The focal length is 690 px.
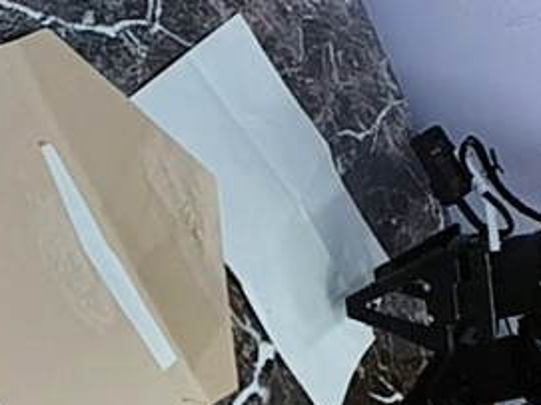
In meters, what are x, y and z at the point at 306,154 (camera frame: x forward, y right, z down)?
(0.535, 0.028, -0.037)

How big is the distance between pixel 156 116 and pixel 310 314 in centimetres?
17.5

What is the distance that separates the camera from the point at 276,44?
0.554m

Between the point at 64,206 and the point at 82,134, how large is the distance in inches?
1.59

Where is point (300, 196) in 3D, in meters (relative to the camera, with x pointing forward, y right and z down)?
(0.509, 0.022, -0.004)

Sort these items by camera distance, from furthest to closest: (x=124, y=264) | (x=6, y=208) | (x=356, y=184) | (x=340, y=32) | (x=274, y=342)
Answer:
(x=340, y=32), (x=356, y=184), (x=274, y=342), (x=124, y=264), (x=6, y=208)

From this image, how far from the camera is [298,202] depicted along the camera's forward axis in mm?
503

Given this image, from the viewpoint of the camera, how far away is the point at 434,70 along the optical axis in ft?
2.659

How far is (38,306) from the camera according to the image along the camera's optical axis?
0.288 m

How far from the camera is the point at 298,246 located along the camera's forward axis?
1.588 ft

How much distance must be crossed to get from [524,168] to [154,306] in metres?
0.577

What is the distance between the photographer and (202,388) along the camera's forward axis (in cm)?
35.7

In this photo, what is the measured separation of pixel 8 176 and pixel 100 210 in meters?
0.053

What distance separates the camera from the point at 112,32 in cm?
39.0

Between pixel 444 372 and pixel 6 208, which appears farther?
pixel 444 372

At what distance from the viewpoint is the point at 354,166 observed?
59.8 centimetres

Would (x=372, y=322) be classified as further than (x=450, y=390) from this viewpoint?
No

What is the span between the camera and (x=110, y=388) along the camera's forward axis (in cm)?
30.7

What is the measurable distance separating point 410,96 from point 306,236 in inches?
15.61

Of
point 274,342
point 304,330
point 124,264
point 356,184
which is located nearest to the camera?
point 124,264

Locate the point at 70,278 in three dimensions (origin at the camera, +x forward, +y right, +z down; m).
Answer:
(0.306, -0.092, 0.035)

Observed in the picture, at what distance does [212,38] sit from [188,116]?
81mm

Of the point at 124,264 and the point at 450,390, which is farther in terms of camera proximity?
the point at 450,390
